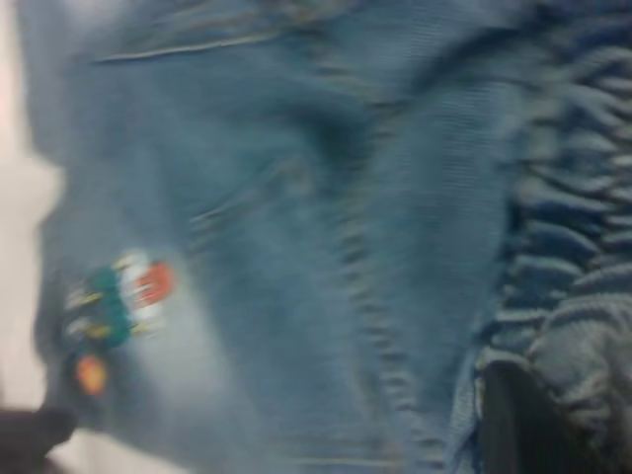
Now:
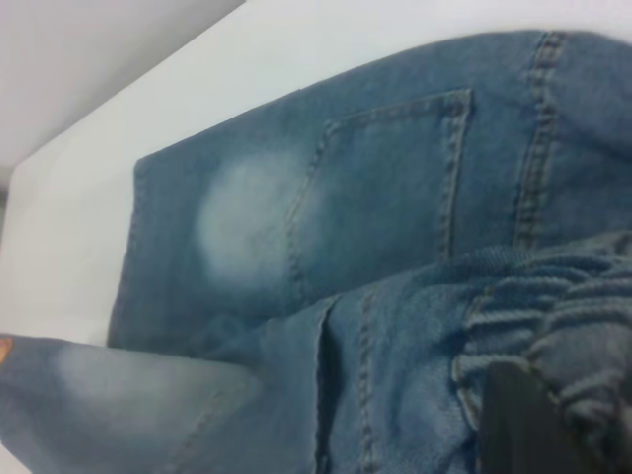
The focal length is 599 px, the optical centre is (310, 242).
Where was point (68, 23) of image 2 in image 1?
out of view
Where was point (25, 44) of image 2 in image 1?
out of view
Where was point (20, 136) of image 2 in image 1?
out of view
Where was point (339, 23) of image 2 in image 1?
out of view
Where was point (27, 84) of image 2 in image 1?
out of view
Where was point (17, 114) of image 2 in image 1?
out of view
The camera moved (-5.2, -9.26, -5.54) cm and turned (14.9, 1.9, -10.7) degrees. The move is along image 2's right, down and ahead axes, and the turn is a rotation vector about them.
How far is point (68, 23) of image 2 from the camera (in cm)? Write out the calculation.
In image 1: out of view, so can't triangulate
Depth ≈ 58.5 cm
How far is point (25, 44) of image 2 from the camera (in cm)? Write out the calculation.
In image 1: out of view, so can't triangulate
Depth ≈ 62.5 cm
